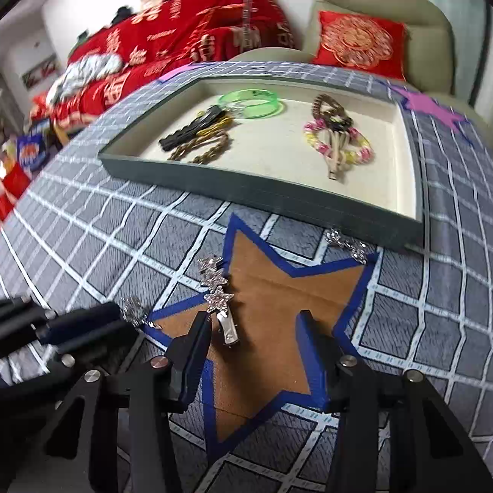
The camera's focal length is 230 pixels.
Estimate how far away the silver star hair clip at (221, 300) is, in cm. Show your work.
True size ≈ 1.5 cm
Endpoints: (208, 304), (233, 297)
Apparent size = √((233 - 208)² + (304 - 297)²) = 26 px
Depth = focal length × true size / apparent size = 230 × 1.5 / 26 = 13.3 cm
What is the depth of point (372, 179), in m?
0.174
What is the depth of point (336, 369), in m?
0.075
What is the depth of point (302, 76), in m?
0.325
